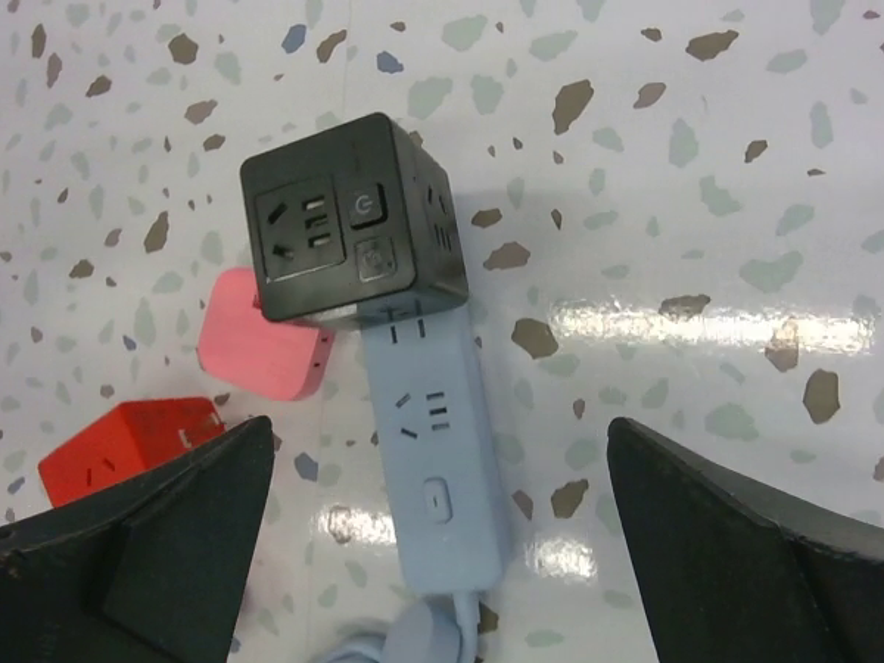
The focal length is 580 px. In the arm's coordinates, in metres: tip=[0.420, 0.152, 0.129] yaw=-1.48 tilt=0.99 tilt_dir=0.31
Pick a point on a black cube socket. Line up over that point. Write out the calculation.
Black cube socket: pixel (349, 205)
Spot straight below the gripper: (523, 423)
Error right in the image ≈ -0.037 m
Error up in the image ≈ 0.071 m
Image right, in the arm's axes = (cos(yaw), sin(yaw)) = (cos(-1.48), sin(-1.48)) = (0.091, -0.996)
Image up, in the arm's axes = (-sin(yaw), cos(yaw)) = (0.996, 0.091)
Move = error right * image right + error up * image up = -0.037 * (0.091, -0.996) + 0.071 * (0.996, 0.091) = (0.067, 0.043) m
Goal = tip + move = (0.420, 0.152) + (0.067, 0.043) = (0.487, 0.195) m
Distance to move = sqrt(0.067^2 + 0.043^2) = 0.080 m
Lined up before the move (within 0.02 m)? 0.080 >= 0.02, so no
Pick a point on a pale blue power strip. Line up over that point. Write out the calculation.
Pale blue power strip: pixel (448, 497)
Spot straight below the gripper: (523, 423)
Error right in the image ≈ -0.027 m
Error up in the image ≈ -0.030 m
Image right, in the arm's axes = (cos(yaw), sin(yaw)) = (cos(-1.48), sin(-1.48)) = (0.091, -0.996)
Image up, in the arm's axes = (-sin(yaw), cos(yaw)) = (0.996, 0.091)
Move = error right * image right + error up * image up = -0.027 * (0.091, -0.996) + (-0.030) * (0.996, 0.091) = (-0.032, 0.024) m
Goal = tip + move = (0.420, 0.152) + (-0.032, 0.024) = (0.388, 0.176) m
Distance to move = sqrt((-0.032)^2 + 0.024^2) = 0.040 m
Lined up before the move (within 0.02 m)? 0.040 >= 0.02, so no
